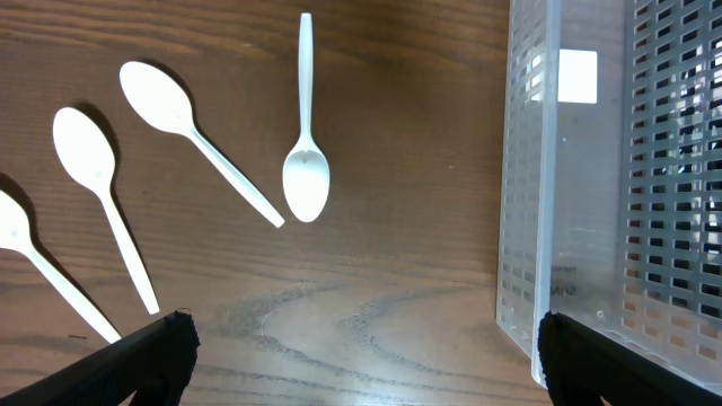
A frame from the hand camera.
fingertip-to-spoon at [159, 100] distance	10.8 inches
